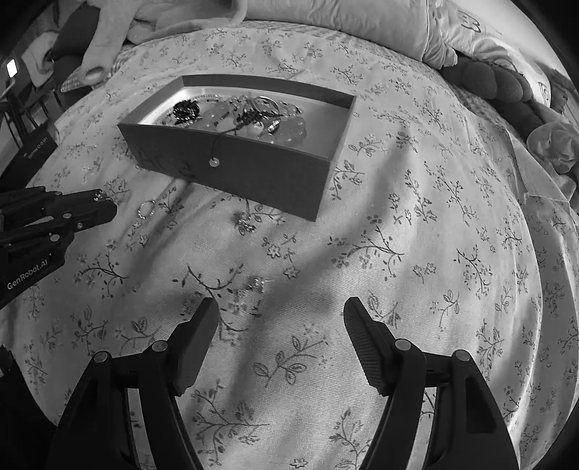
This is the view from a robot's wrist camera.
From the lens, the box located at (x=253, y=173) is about 133 millimetres away.
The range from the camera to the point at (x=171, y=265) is 131 millimetres.
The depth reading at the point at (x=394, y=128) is 218 millimetres.
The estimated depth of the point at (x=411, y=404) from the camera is 44 millimetres.
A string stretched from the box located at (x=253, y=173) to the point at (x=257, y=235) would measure 42 millimetres.
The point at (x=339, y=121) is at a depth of 143 millimetres.
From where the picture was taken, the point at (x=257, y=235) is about 150 millimetres away.
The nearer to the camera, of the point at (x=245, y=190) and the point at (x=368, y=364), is the point at (x=368, y=364).
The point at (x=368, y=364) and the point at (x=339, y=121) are 155 millimetres apart.
